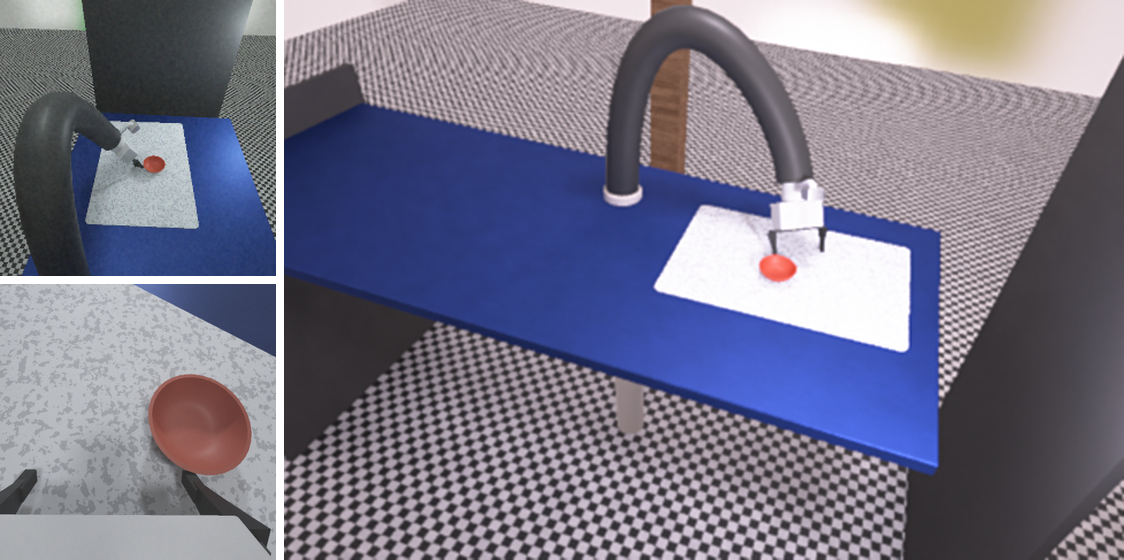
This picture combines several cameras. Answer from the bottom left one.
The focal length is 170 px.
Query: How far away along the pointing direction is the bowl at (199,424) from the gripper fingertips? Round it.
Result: 3 centimeters
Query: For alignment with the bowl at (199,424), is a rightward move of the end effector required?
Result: yep
